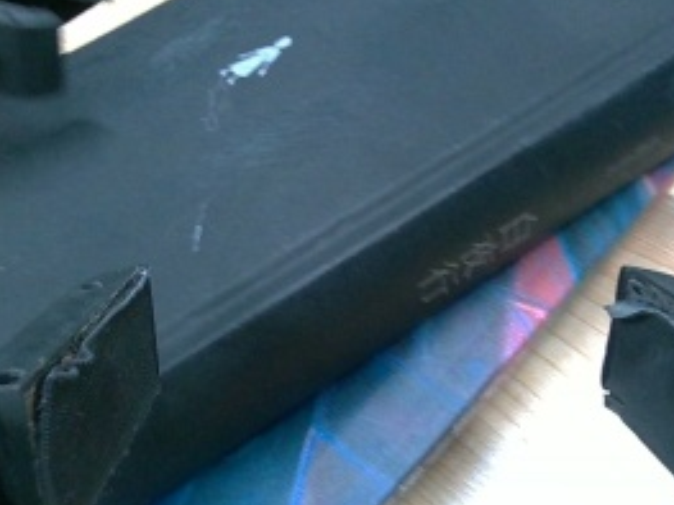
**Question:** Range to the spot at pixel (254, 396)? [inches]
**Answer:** About 4.8in.

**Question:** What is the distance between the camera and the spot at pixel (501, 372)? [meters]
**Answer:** About 0.134m.

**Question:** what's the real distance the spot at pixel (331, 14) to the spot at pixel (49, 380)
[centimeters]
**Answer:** About 14.2cm.

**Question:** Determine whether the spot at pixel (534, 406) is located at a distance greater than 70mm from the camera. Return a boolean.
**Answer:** True

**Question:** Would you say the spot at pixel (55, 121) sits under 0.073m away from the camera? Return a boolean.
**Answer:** False

